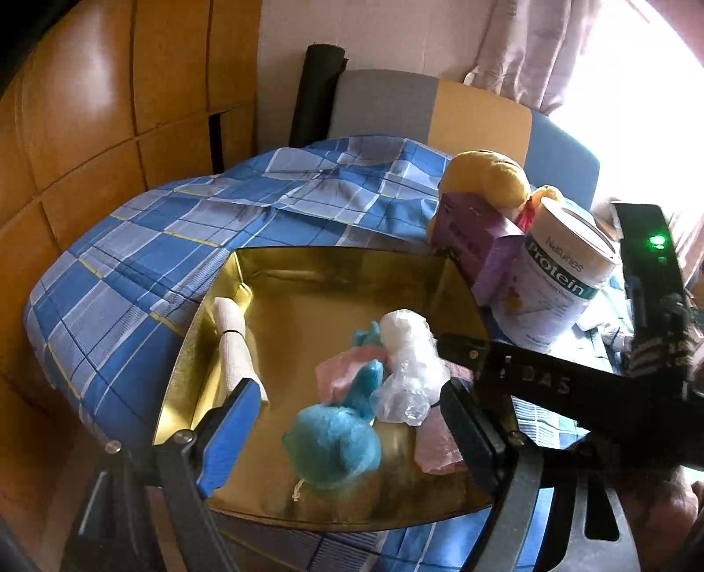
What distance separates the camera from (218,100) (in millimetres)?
797

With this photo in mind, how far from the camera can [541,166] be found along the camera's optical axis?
719 millimetres

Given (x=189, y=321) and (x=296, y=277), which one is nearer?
(x=189, y=321)

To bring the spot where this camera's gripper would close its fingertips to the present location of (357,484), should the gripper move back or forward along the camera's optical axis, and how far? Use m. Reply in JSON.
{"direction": "forward", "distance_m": 0.053}

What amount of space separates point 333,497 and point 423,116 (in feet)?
3.500

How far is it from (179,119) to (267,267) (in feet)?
2.944

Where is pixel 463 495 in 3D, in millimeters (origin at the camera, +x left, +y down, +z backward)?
(-98, 161, -175)

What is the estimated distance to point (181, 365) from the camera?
0.641 feet

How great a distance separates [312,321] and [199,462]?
0.240 meters

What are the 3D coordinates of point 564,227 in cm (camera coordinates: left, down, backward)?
(-21.9, -8.1, -20.0)

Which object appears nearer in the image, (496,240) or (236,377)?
(236,377)

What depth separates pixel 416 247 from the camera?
1.359 ft

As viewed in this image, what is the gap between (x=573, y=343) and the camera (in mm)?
312

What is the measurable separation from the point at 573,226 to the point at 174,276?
0.516 m

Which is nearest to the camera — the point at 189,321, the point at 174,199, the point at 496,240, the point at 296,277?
the point at 496,240

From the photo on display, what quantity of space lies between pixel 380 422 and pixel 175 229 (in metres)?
0.487

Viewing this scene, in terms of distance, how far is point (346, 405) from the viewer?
0.175 m

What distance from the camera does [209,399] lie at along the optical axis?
22.3 cm

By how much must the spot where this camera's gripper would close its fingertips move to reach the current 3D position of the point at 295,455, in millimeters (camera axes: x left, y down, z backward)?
(34, 58, -19)

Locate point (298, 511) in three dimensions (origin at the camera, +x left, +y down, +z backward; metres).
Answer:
(0.039, 0.160, -0.164)

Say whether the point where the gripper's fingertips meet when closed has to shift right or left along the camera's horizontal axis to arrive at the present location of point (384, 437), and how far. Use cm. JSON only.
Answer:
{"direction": "right", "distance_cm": 3.1}

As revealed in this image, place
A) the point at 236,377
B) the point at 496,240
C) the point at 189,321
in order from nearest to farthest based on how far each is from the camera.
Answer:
1. the point at 236,377
2. the point at 496,240
3. the point at 189,321

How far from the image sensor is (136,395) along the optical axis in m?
0.206

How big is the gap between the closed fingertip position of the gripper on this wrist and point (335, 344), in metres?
0.151

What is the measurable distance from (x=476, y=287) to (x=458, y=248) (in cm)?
5.2

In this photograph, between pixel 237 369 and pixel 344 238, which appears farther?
pixel 344 238

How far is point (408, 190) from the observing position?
0.547 m
